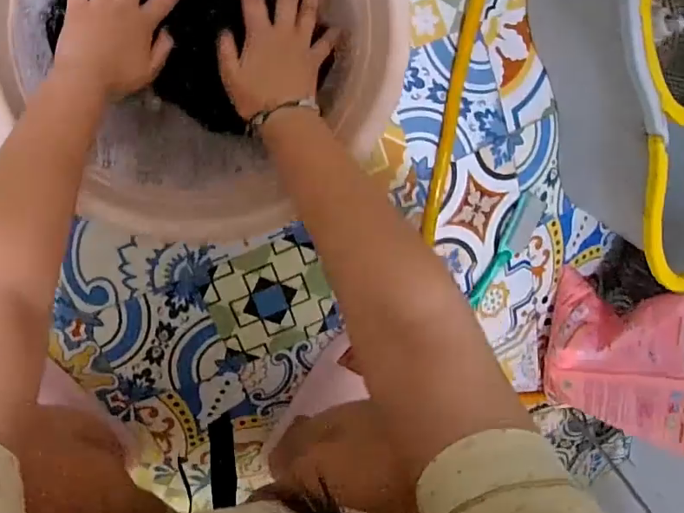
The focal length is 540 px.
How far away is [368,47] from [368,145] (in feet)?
0.308

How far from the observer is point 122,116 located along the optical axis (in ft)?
1.502

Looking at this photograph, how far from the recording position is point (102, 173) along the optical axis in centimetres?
47.4

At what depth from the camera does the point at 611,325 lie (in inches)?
30.38

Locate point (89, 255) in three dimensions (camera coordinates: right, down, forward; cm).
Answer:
(-29.9, 0.3, 58.8)

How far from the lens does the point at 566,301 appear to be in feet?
2.627

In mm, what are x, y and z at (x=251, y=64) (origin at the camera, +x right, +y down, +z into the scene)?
(-73, -164, 435)

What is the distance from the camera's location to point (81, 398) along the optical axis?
623 millimetres

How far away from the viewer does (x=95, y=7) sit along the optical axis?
0.383 metres

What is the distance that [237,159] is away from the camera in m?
0.510

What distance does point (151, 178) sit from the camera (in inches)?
19.53

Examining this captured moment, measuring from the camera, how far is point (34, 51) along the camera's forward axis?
1.323 ft

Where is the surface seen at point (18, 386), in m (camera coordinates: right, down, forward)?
(-0.155, 0.070, 0.226)
